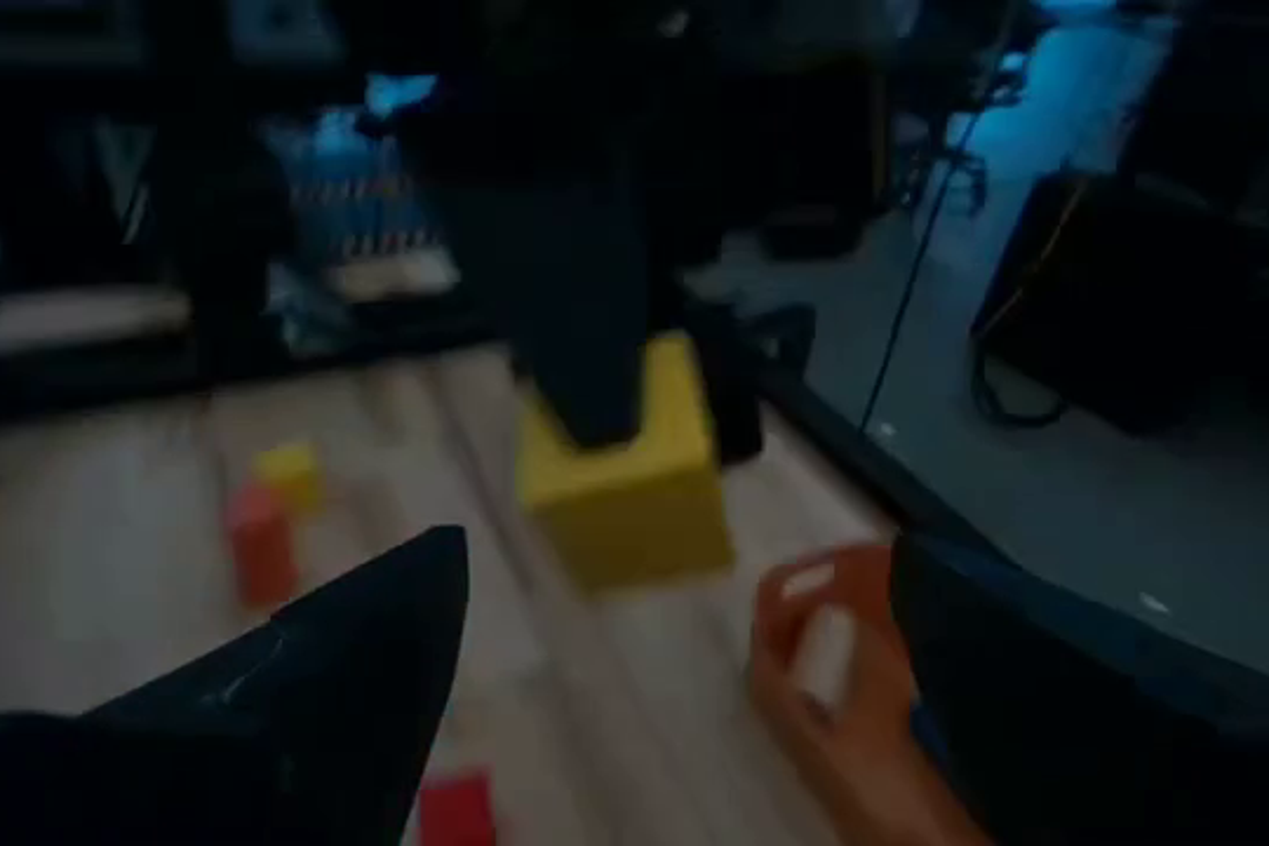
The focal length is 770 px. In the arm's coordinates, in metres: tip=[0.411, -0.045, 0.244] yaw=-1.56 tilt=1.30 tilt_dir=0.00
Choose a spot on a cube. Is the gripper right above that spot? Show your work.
Cube: pixel (621, 480)
Spot straight below the gripper: below the image
Offset right in the image ≈ -0.010 m
Offset up in the image ≈ 0.011 m
Image right, in the arm's axes = (cos(yaw), sin(yaw)) = (cos(-1.56), sin(-1.56)) = (0.011, -1.000)
Image up, in the arm's axes = (-sin(yaw), cos(yaw)) = (1.000, 0.011)
Move = offset right * image right + offset up * image up = -0.010 * (0.011, -1.000) + 0.011 * (1.000, 0.011) = (0.011, 0.010) m
Goal = tip + move = (0.411, -0.045) + (0.011, 0.010) = (0.422, -0.035) m
Distance to move = sqrt(0.011^2 + 0.010^2) = 0.015 m
Lined up (within 0.02 m)? 0.015 < 0.02, so yes
